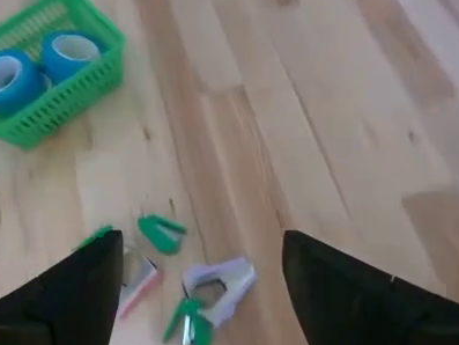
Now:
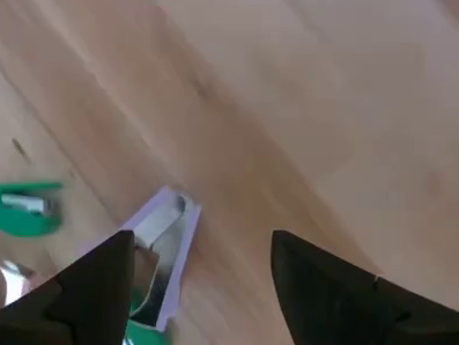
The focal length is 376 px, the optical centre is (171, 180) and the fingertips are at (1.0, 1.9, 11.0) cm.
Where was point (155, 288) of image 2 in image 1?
[219, 304]
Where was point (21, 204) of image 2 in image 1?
[165, 232]
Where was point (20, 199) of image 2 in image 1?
[165, 229]
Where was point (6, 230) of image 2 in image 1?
[151, 242]
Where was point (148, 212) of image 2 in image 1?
[228, 266]
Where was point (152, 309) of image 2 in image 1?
[213, 312]
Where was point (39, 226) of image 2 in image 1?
[169, 248]
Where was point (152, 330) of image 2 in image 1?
[209, 322]
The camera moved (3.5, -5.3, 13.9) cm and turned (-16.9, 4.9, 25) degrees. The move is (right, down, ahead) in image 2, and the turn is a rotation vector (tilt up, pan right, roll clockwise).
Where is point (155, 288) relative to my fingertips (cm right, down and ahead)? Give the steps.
Match in image 1: (219, 304)
Lens distortion: small
With the camera's turn undone = (219, 304) rotated by (16.9, -4.9, -25) degrees = (208, 168)
Parallax in y = 168 - 288 = -120 px
Pixels from centre = 168 - 180 = -12 px
Depth = (focal length * move down - pixels from centre * move ahead) / parallax = (376 * (-5.3) - (-12) * 13.9) / (-120) = (-1992.8 - (-166.8)) / (-120) = -1826 / (-120) = 15.2 cm
Right of the camera = (x - centre x) * depth / focal length = (155 - 171) * 15.2 / 376 = -0.6 cm
Down from the camera = (y - centre y) * depth / focal length = (288 - 180) * 15.2 / 376 = 4.4 cm
Offset = (right, down, depth) - fingertips = (-0.6, 4.4, 15.2) - (1.0, 1.9, 11.0) = (-1.6, 2.5, 4.2) cm
Between the fingers? no
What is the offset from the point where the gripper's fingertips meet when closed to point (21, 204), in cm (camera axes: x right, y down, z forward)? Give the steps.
Match in image 1: (165, 232)
Lens distortion: small
With the camera's turn undone = (165, 232) rotated by (16.9, -4.9, -25) degrees = (132, 128)
Parallax in x = 132 - 21 = 111 px
Pixels from centre = 132 - 171 = -39 px
Depth = (focal length * move right - pixels from centre * move ahead) / parallax = (376 * 3.5 - (-39) * 13.9) / 111 = (1316 - (-542.1)) / 111 = 1858.1 / 111 = 16.7 cm
Right of the camera = (x - centre x) * depth / focal length = (21 - 171) * 16.7 / 376 = -6.7 cm
Down from the camera = (y - centre y) * depth / focal length = (204 - 180) * 16.7 / 376 = 1.1 cm
Offset = (right, down, depth) - fingertips = (-6.7, 1.1, 16.7) - (1.0, 1.9, 11.0) = (-7.7, -0.8, 5.7) cm
Between the fingers? no
